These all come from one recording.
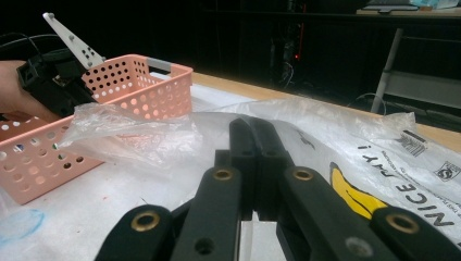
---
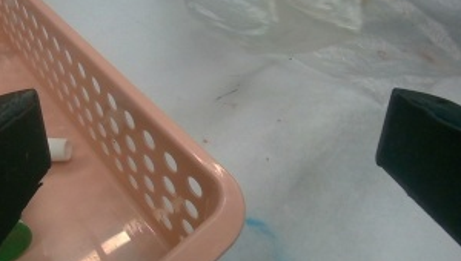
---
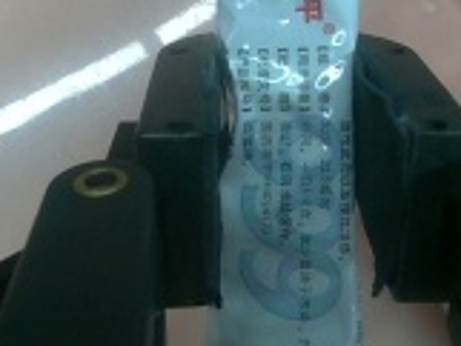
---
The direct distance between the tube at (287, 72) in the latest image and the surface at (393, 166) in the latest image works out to 2 cm.
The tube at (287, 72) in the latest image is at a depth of 10 cm.
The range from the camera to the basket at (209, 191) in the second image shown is 12 cm.
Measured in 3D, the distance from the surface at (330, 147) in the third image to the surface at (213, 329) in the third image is 3 cm.
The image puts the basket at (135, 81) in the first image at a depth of 52 cm.
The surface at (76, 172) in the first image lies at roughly 30 cm from the camera.
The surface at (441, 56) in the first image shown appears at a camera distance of 124 cm.
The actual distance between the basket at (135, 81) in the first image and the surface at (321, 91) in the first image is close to 171 cm.
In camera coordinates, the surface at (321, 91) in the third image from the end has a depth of 192 cm.
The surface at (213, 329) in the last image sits 10 cm from the camera.
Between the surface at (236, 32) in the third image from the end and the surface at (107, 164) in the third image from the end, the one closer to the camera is the surface at (107, 164) in the third image from the end.
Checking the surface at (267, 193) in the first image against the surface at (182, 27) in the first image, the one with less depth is the surface at (267, 193) in the first image.
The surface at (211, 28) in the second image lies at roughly 33 cm from the camera.
